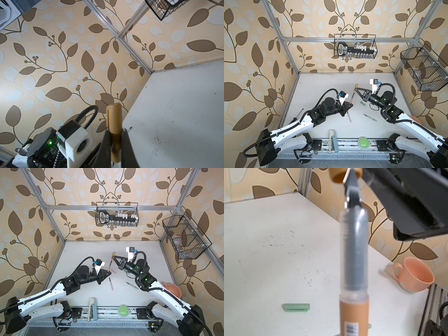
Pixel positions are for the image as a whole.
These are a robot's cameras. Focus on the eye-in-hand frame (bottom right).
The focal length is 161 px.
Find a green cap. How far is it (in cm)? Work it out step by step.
Position in the image: (296, 307)
Endpoints: (282, 308), (309, 308)
Size in the image = 309 - 282 = 27 px
Physical size ~ 5.9 cm
Depth = focal length * physical size / size in the image = 161 * 5.9 / 27 = 35.2 cm
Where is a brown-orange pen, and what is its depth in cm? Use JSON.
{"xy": [353, 330], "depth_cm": 6.3}
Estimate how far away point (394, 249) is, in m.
0.707
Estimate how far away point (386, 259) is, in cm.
66.1
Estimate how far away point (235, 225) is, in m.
0.474
